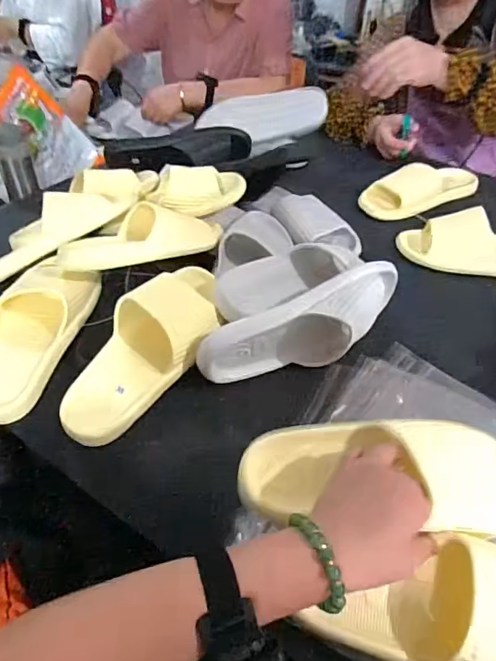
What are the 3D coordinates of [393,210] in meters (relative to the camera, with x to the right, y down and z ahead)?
(0.259, -0.211, 0.869)

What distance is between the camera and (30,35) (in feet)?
5.22

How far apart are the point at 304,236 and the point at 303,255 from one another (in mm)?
66

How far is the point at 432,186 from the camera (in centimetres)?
85.8

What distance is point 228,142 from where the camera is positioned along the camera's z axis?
88.1cm

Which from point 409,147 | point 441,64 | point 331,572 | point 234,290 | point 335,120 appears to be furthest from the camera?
point 335,120

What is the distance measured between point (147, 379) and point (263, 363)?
14.0 cm

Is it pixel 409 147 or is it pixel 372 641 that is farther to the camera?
pixel 409 147

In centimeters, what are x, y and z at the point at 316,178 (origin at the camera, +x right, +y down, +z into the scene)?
(14.6, -31.9, 104.1)

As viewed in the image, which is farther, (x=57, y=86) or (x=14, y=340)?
(x=57, y=86)

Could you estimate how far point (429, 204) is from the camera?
855mm

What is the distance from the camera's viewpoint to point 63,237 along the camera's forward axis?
651mm

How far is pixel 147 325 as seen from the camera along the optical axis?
1.712 feet

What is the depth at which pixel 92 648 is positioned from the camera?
262 mm

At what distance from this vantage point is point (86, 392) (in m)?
0.52

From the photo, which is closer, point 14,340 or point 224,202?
point 14,340

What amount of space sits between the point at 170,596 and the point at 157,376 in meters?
0.26

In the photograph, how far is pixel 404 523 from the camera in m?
0.34

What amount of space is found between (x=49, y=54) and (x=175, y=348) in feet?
5.09

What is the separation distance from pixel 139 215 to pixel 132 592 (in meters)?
0.50

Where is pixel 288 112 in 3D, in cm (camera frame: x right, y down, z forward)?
(8.1, -43.5, 99.7)

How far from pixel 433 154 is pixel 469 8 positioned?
283 millimetres

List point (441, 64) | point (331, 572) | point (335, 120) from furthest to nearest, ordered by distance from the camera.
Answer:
point (335, 120)
point (441, 64)
point (331, 572)
